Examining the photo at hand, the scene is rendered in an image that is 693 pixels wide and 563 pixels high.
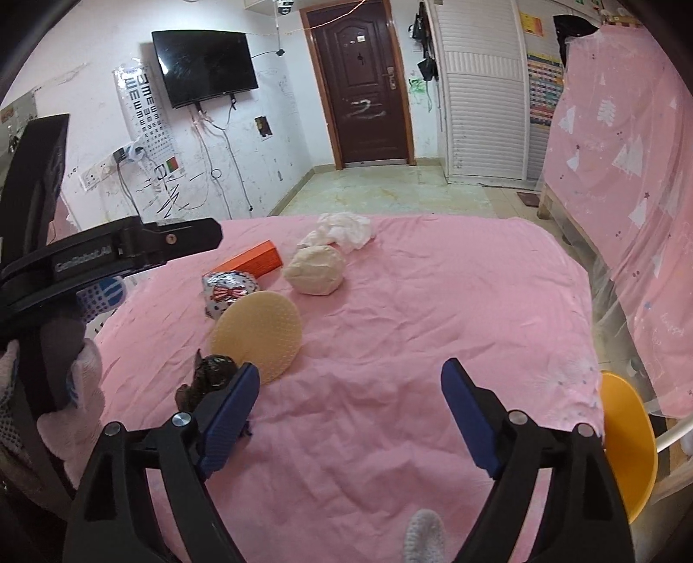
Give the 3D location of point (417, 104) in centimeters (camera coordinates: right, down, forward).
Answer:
(71.6, -197.4, 216.4)

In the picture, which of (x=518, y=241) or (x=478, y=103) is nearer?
(x=518, y=241)

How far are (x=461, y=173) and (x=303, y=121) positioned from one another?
1.816 m

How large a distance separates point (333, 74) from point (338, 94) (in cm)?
25.9

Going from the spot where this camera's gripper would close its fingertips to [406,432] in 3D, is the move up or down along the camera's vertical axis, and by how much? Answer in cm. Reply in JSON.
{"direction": "down", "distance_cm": 4.5}

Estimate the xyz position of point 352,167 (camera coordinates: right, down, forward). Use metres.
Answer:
(0.054, -1.502, 2.880)

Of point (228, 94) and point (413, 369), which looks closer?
point (413, 369)

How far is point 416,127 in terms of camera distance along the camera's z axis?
236.9 cm

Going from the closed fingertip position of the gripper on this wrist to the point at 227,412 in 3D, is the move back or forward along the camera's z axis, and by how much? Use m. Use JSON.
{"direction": "back", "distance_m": 0.050}

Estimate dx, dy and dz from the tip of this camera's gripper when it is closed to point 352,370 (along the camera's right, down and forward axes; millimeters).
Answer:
(2, 15, 47)

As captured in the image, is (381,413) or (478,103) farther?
(478,103)

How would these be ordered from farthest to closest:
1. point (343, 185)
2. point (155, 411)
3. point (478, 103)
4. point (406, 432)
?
1. point (343, 185)
2. point (478, 103)
3. point (155, 411)
4. point (406, 432)

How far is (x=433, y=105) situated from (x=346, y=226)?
109.02 inches

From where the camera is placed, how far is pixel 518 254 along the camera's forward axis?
0.231 metres

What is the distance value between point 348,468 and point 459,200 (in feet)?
7.169

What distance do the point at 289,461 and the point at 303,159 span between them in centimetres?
305.7

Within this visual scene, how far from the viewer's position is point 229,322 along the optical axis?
0.184m

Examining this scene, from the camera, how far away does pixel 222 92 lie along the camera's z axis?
123.4 cm

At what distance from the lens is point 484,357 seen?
0.163 meters

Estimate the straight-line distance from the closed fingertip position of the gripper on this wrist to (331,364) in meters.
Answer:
0.061

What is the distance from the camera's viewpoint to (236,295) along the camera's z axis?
0.733 feet

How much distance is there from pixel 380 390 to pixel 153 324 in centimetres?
27.1

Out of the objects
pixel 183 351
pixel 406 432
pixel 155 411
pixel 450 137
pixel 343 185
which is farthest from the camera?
pixel 343 185

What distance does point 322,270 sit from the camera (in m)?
0.236

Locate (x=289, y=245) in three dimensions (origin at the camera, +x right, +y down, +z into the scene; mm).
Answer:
(-73, -61, 320)

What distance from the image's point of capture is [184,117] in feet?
3.499

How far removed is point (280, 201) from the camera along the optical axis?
7.467ft
